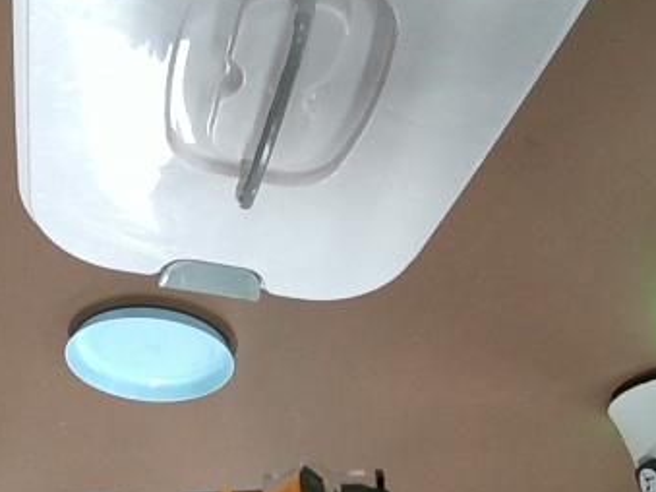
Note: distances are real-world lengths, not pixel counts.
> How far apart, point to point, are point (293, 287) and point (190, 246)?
7.6 cm
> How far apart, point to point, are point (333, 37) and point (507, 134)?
29.1 cm
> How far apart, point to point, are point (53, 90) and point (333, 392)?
64.7 cm
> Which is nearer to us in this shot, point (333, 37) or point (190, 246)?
point (333, 37)
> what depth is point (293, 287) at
48.7 cm
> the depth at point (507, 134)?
60.1 cm
